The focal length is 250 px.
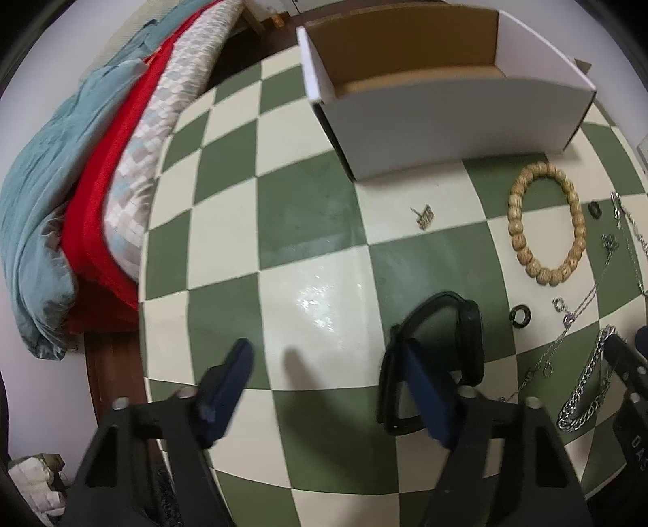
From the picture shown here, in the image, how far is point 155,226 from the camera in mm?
224

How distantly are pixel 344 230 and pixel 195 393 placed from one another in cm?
12.0

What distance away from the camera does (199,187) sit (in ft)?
0.684

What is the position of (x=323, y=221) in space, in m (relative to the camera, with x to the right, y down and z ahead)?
(-0.002, -0.034, 0.157)

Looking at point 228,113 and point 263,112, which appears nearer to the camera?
point 263,112

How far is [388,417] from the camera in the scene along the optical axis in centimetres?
11.1

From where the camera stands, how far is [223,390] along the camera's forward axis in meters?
0.079

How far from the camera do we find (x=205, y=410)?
6.7 centimetres

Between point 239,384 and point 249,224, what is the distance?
0.119m

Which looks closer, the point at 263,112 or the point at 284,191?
the point at 284,191

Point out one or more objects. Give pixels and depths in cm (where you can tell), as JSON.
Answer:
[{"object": "small earring", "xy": [424, 217], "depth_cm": 13.6}, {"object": "black ring", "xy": [519, 313]}, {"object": "black band", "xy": [435, 357]}, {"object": "wooden bead bracelet", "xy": [547, 223]}, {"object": "open white box", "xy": [454, 126], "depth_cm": 10.0}, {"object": "checkered worktop", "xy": [251, 227], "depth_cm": 17.5}]

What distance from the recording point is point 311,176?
0.167m

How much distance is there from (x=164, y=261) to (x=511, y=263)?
28.0cm

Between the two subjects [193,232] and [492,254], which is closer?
[492,254]

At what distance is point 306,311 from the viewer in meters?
0.149

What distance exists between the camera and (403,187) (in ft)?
0.471

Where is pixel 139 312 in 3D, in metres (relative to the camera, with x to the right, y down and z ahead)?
(-0.199, 0.041, 0.208)

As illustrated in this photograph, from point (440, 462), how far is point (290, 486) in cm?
10.3
